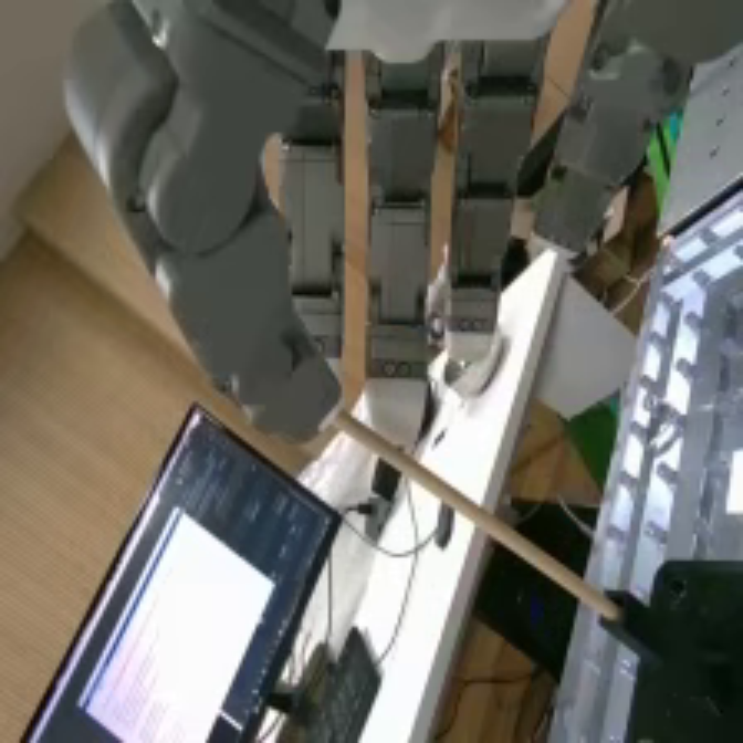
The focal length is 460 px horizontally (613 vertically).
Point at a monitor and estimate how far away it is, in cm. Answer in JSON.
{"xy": [184, 582], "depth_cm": 78.8}
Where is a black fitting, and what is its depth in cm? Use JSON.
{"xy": [665, 638], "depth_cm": 15.7}
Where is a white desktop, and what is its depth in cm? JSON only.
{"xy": [505, 406], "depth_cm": 60.4}
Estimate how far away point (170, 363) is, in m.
2.47
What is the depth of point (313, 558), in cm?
81.1
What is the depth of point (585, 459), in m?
1.18
